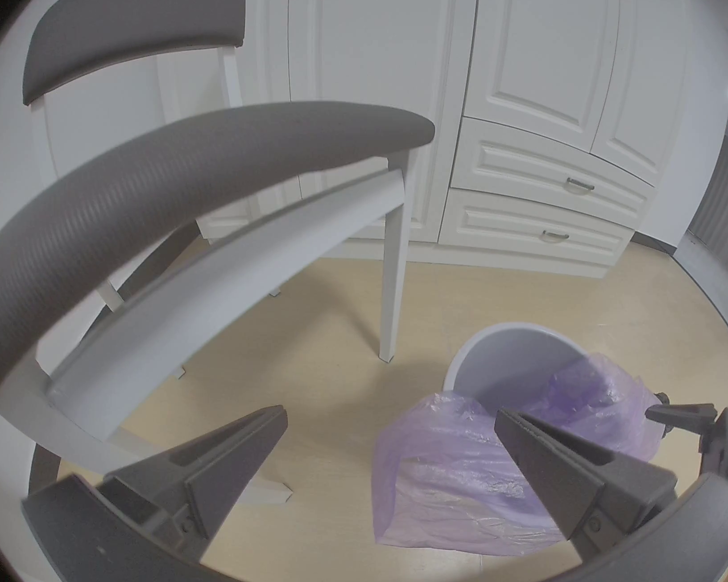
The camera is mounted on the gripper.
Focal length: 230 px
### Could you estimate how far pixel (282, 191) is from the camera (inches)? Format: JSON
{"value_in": 24.1}

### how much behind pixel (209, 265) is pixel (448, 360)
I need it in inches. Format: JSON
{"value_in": 15.2}

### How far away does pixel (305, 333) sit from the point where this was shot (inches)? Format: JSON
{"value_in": 21.6}

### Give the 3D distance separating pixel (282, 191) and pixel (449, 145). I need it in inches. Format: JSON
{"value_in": 18.0}

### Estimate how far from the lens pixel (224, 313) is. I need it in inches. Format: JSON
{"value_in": 4.5}

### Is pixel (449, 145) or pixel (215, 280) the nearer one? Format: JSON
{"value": "pixel (215, 280)"}

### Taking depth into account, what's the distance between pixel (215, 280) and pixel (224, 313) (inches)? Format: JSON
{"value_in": 0.9}

